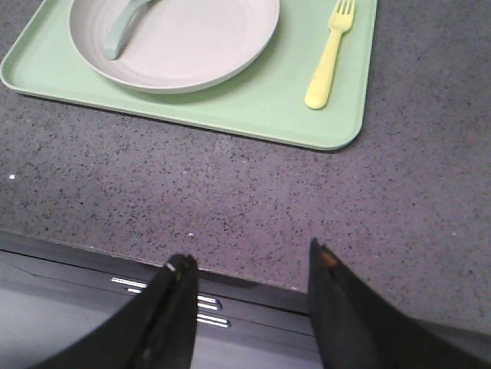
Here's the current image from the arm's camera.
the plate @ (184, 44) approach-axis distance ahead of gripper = 34.1 cm
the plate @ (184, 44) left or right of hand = left
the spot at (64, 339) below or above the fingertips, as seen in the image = below
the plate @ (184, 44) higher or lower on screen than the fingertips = higher
